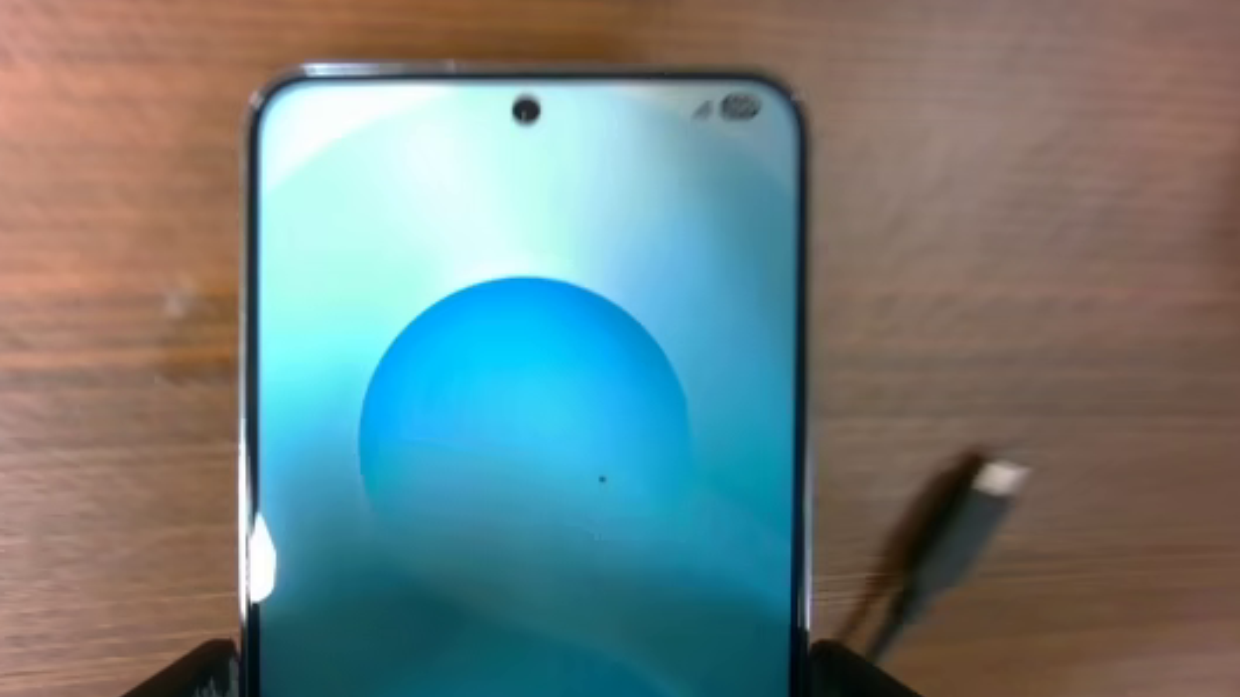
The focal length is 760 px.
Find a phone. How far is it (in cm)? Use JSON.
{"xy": [525, 459], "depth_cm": 9.2}
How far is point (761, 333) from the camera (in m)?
0.09
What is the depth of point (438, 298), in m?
0.09
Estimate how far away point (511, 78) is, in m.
0.09
